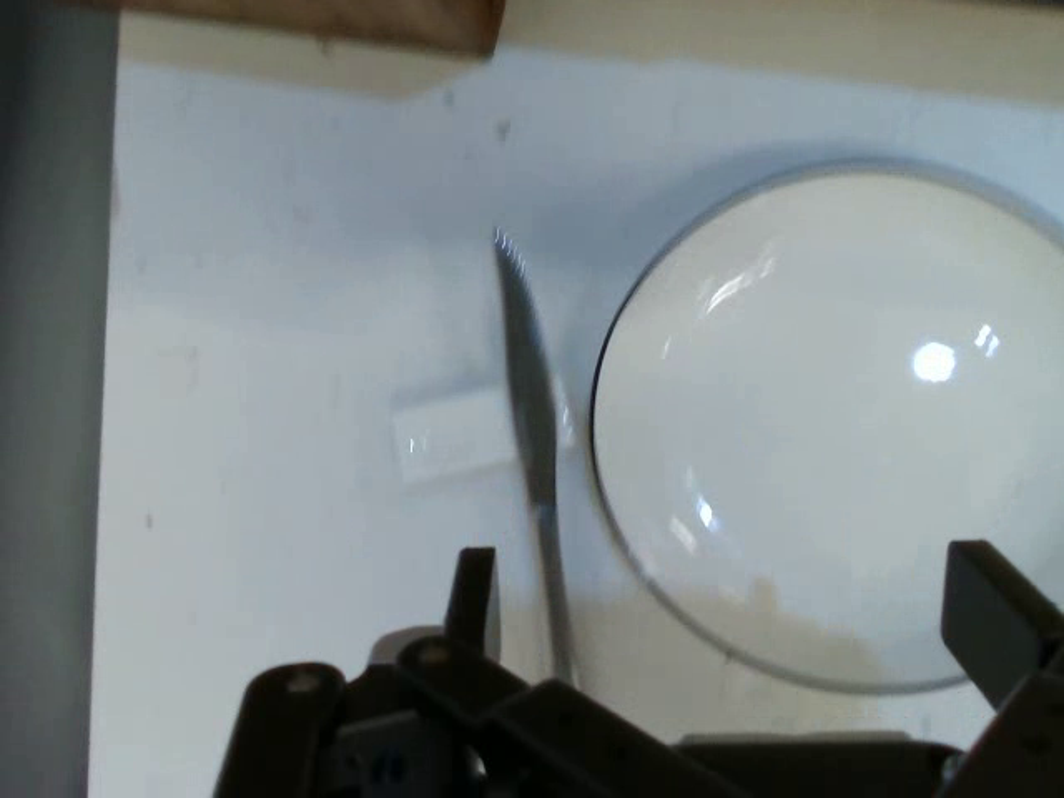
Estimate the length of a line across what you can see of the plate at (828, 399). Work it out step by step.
True size ≈ 18.9 cm
Edges: (827, 172), (827, 687)
Size in pixels = 687 - 172 = 515 px
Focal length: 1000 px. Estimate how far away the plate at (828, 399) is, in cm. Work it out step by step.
Distance = focal length · true size / size in pixels = 1000 · 18.9 / 515 = 36.7 cm
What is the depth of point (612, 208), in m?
0.407
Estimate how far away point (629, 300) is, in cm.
38.0
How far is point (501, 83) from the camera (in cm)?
42.3
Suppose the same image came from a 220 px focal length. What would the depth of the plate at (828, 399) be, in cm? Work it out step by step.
Distance = focal length · true size / size in pixels = 220 · 18.9 / 515 = 8.1 cm
